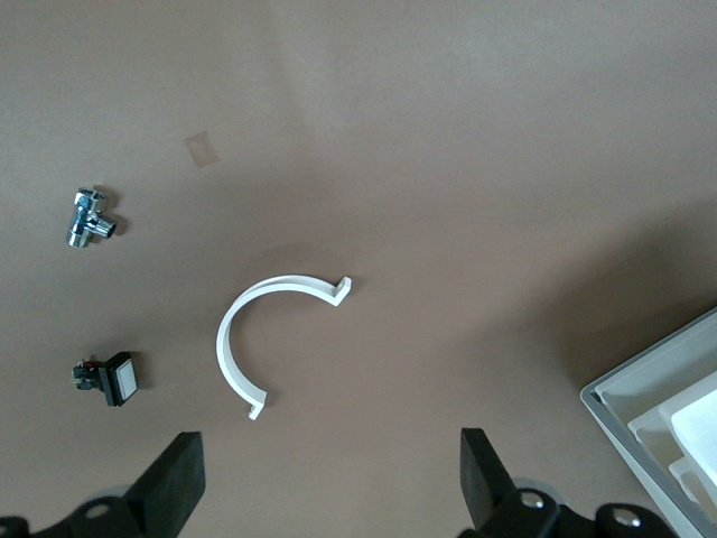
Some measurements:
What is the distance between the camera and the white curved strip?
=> roughly 454 mm
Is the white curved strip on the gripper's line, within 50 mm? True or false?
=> false
